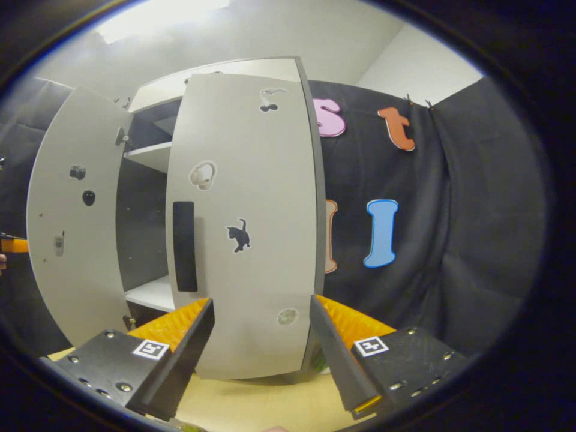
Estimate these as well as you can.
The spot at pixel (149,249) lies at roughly 50.5 centimeters from the camera.
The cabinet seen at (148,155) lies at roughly 40.5 centimeters from the camera.
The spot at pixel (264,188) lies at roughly 33.4 centimeters from the camera.
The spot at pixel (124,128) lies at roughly 33.7 centimeters from the camera.
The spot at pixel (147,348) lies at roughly 5.0 centimeters from the camera.
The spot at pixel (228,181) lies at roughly 32.0 centimeters from the camera.
